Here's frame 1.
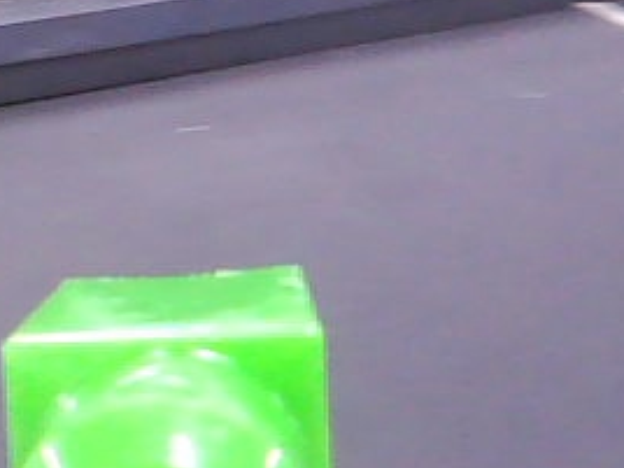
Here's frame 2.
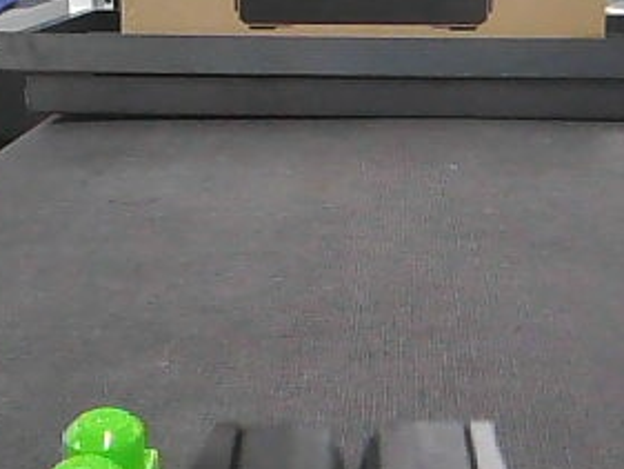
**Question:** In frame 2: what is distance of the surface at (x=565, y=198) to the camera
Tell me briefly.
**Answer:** 0.788m or so.

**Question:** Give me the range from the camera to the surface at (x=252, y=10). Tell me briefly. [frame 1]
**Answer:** 1.054m from the camera.

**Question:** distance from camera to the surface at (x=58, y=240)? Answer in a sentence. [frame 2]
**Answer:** It's roughly 0.708m from the lens.

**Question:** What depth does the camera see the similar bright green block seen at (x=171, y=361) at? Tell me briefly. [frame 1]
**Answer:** About 0.107m.

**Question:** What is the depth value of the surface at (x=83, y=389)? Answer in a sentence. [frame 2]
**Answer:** I'd estimate 0.510m.

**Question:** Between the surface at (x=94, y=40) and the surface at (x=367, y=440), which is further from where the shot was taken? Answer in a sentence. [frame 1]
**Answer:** The surface at (x=94, y=40) is deeper.

